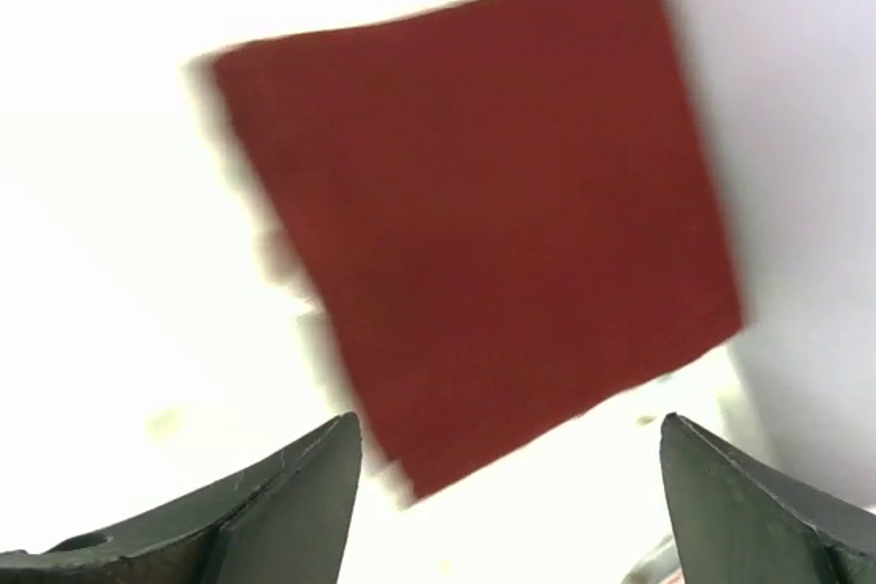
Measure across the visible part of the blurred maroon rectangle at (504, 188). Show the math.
Physical size: about 21.7 cm
Opposite edges: (425, 15), (602, 401)
Size in pixels = sqrt((602 - 425)^2 + (401 - 15)^2) = 425 px
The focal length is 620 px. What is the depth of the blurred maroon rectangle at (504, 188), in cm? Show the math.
Distance from the camera = focal length * physical size / size in pixels = 620 * 21.7 / 425 = 31.7 cm
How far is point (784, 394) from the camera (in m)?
0.376
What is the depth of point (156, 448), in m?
0.275
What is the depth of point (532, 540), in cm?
33.3
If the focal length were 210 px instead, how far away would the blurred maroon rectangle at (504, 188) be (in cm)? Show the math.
Distance from the camera = focal length * physical size / size in pixels = 210 * 21.7 / 425 = 10.7 cm
